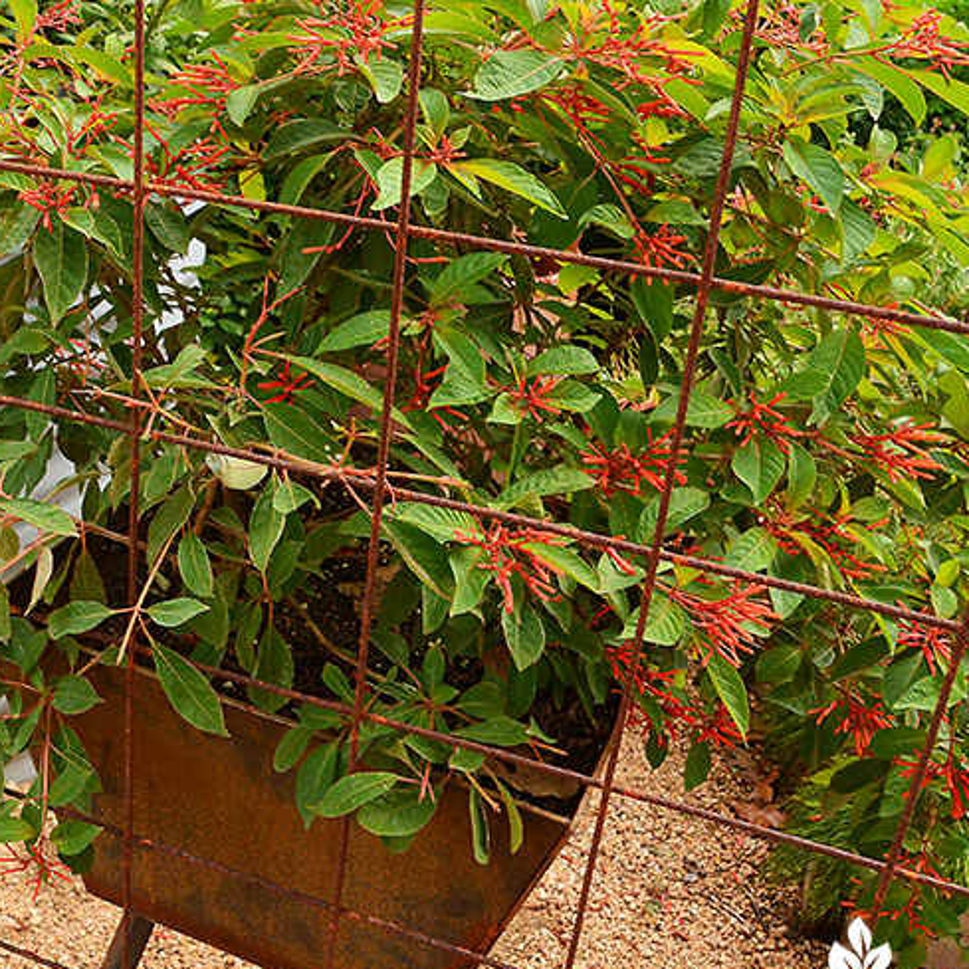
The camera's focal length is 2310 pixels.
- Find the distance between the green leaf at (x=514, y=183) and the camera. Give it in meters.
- The depth is 1.854 meters.
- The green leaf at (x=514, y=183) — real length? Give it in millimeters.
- It's about 90 millimeters long.
